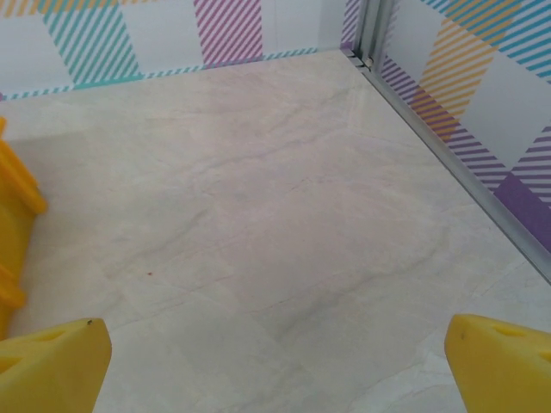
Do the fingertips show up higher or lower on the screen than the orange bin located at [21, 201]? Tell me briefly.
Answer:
The fingertips are lower in the picture.
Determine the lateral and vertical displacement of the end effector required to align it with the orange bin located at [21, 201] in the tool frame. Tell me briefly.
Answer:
You'd move 20.4 centimetres left and 4.3 centimetres down.
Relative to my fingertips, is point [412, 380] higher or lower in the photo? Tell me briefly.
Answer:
In the photo, point [412, 380] appears lower than the fingertips.
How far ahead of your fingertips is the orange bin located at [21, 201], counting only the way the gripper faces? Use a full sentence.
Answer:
For the fingertips to be even with the orange bin located at [21, 201], the arm must advance 17.6 centimetres.
